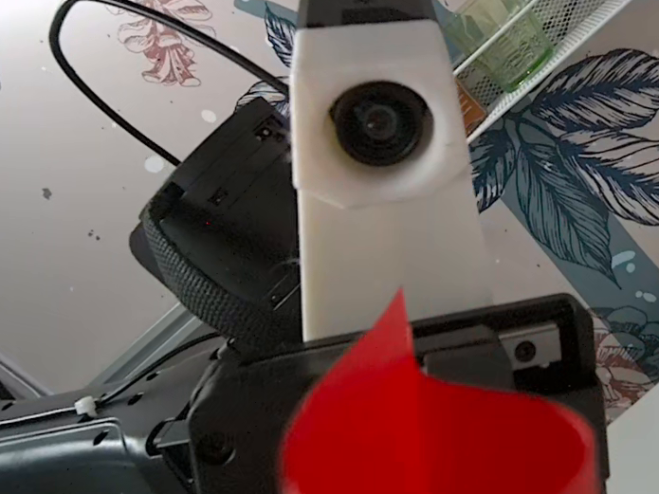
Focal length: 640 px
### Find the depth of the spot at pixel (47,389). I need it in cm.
81.2 cm

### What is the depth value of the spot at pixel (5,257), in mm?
768 mm

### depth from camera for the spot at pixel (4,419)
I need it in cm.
38.6 cm

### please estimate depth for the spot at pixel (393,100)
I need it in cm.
13.9 cm

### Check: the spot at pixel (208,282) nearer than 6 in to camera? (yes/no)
No

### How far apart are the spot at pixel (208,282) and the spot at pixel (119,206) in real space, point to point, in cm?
50.9 cm

